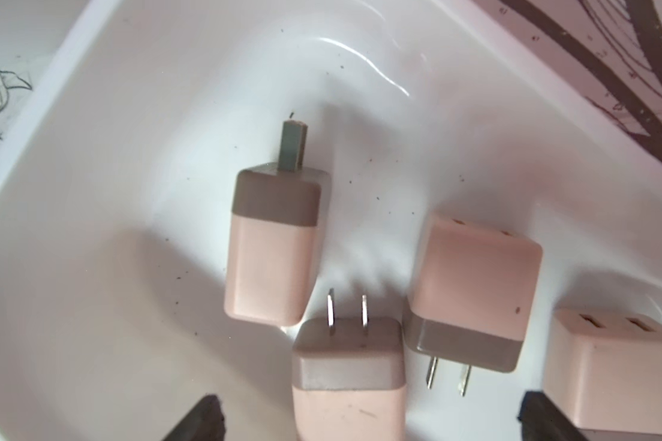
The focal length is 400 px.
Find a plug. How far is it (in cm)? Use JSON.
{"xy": [348, 359], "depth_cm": 14.3}
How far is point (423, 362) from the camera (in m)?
0.173
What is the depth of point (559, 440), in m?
0.081
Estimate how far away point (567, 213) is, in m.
0.164
